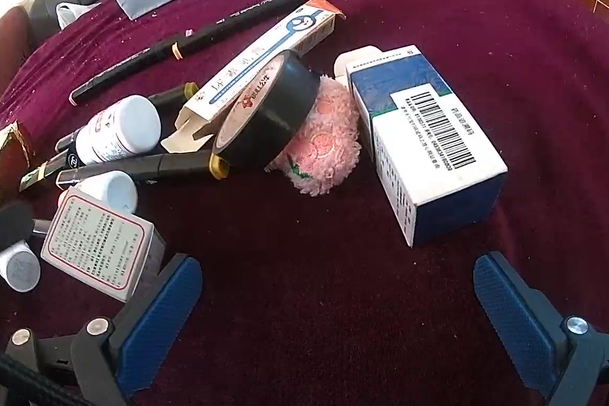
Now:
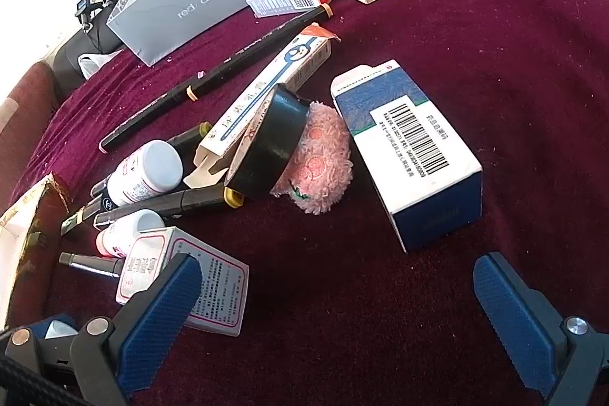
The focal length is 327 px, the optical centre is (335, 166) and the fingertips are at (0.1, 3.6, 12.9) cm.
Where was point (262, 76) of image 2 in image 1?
[260, 42]
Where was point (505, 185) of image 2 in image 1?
[509, 189]
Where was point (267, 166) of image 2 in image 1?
[268, 137]
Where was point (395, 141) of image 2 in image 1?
[418, 129]
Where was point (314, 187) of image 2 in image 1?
[318, 166]
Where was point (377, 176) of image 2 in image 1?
[400, 163]
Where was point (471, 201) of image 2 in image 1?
[487, 201]
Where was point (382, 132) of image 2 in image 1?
[405, 118]
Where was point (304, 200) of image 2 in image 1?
[303, 179]
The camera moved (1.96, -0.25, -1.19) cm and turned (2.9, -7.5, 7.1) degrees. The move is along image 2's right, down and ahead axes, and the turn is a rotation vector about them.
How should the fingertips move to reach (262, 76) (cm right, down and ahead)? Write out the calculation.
Match in image 1: (260, 42)
Lens distortion: too large to triangulate
Depth by eye ≈ 21.5 cm
Right of the camera ≈ -5.1 cm
Down from the camera ≈ -6.2 cm
Offset = (right, down, depth) − fingertips = (-5.1, -6.2, 21.5) − (0.1, 3.6, 12.9) = (-5.2, -9.8, 8.6) cm
If I closed now, would that point be between the fingertips? no
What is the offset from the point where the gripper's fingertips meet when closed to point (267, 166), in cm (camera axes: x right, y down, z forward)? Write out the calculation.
Match in image 1: (268, 137)
Lens distortion: small
Without the rotation = (268, 137) rotated by (-2.9, 7.5, -7.1) degrees = (310, 160)
Parallax in x = 310 − 267 = 43 px
Pixels from centre = 310 − 335 = -25 px
Depth = (focal length × move right − pixels from centre × move ahead) / parallax = (327 × 1.96 − (-25) × (-1.19)) / 43 = (640.92 − 29.75) / 43 = 611.17 / 43 = 14.2 cm
Right of the camera = (x − centre x) × depth / focal length = (267 − 335) × 14.2 / 327 = -3.0 cm
Down from the camera = (y − centre y) × depth / focal length = (166 − 166) × 14.2 / 327 = 0.0 cm
Offset = (right, down, depth) − fingertips = (-3.0, 0.0, 14.2) − (0.1, 3.6, 12.9) = (-3.1, -3.6, 1.3) cm
If I closed now, would that point be between the fingertips? no
